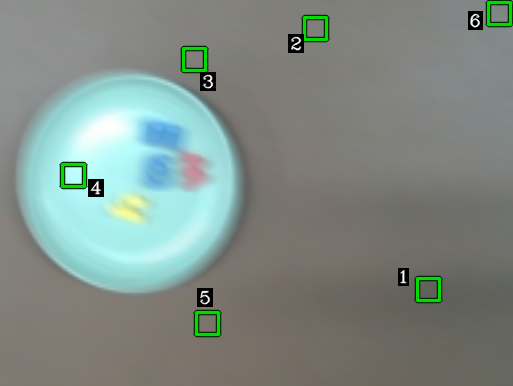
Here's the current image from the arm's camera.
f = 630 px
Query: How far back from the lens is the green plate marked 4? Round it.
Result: Approx. 23 inches.
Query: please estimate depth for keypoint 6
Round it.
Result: Approx. 24 inches.
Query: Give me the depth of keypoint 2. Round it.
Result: Approx. 23 inches.
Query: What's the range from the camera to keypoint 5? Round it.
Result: Approx. 24 inches.
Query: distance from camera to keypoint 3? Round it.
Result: Approx. 23 inches.
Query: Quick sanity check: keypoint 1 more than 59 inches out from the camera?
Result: No.
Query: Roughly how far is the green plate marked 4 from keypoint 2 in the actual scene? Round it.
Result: Approx. 10 inches.
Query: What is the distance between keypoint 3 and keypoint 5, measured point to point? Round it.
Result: Approx. 10 inches.
